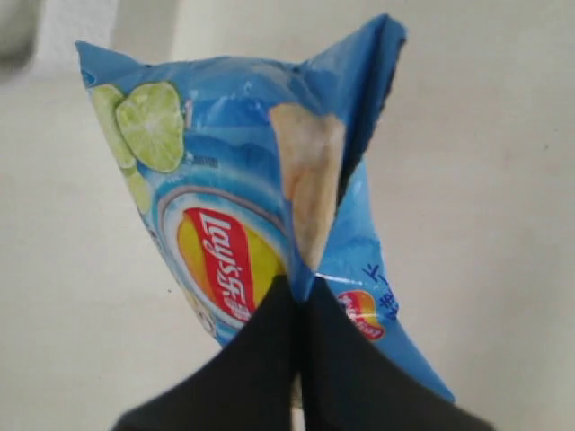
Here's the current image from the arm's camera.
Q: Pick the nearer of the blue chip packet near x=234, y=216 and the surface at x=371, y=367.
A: The surface at x=371, y=367 is closest.
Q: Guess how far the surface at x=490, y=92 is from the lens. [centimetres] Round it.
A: 27 centimetres or so.
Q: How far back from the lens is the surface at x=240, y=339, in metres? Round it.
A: Roughly 0.08 metres from the viewpoint.
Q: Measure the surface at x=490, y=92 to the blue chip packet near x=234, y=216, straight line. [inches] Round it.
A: About 8 inches.
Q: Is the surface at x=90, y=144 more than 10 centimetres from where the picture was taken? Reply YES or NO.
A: YES
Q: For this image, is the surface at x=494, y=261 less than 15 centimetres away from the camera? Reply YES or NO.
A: NO
